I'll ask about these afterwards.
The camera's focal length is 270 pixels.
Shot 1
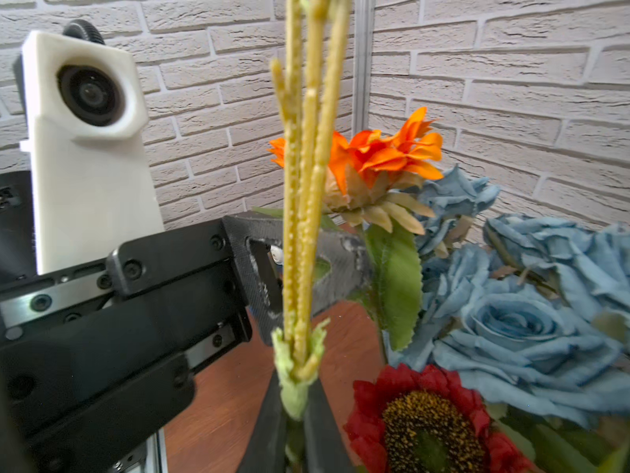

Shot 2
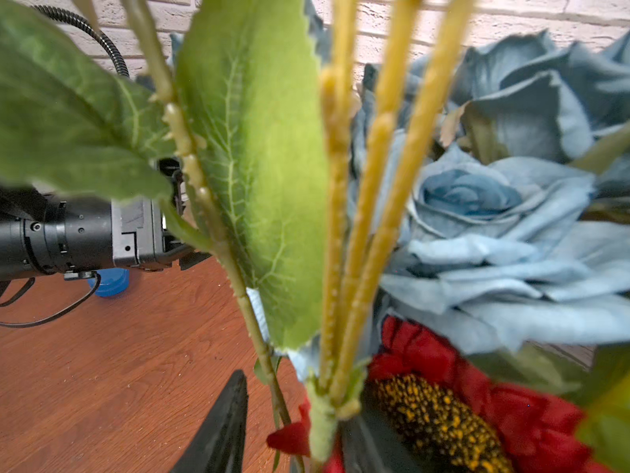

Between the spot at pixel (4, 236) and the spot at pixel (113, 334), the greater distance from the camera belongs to the spot at pixel (113, 334).
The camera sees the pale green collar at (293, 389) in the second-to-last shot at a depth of 2.4in.
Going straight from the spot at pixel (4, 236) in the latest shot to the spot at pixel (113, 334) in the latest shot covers 11.2in.
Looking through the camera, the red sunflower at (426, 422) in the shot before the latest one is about 6.5in away.
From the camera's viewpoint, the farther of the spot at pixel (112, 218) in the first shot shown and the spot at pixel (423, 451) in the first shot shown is the spot at pixel (423, 451) in the first shot shown.
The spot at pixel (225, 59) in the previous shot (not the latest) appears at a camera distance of 22.2in.
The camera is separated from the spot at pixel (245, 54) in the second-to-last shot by 23.0in.
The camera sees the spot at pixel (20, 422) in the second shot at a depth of 11.2in.
